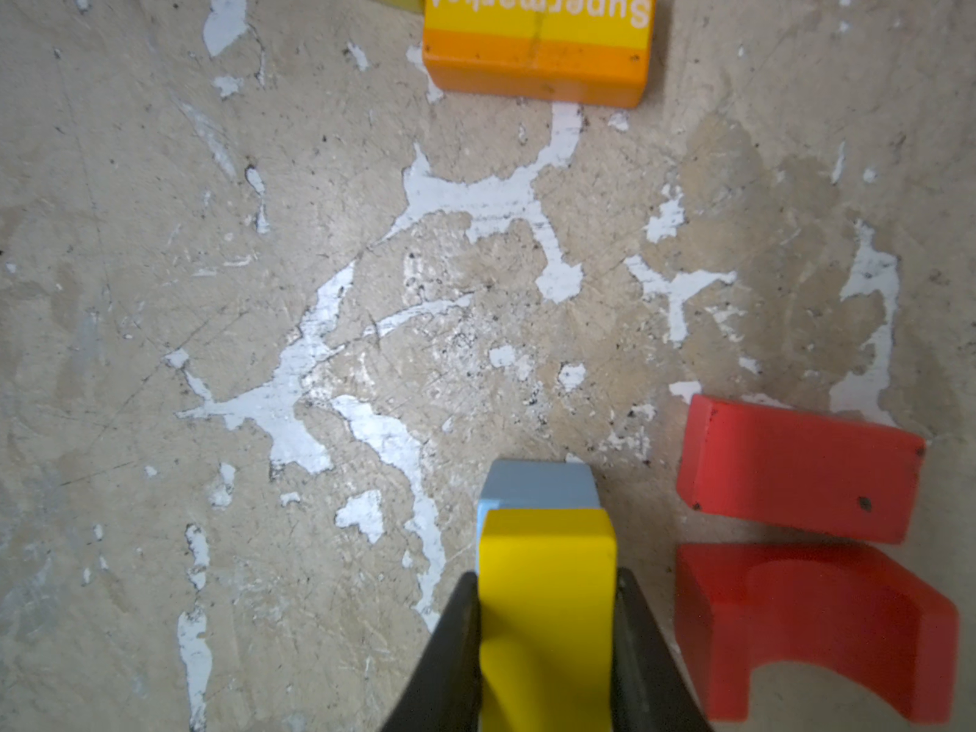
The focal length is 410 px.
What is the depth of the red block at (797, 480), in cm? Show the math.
Physical span ≈ 3.0 cm
Opposite edges: (789, 527), (810, 412)
Span in pixels = √((810 − 789)² + (527 − 412)²) = 117 px
Depth = focal length × physical span / span in pixels = 410 × 3.0 / 117 = 10.5 cm
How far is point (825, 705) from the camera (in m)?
0.135
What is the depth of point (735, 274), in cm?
12.2
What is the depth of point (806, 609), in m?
0.118
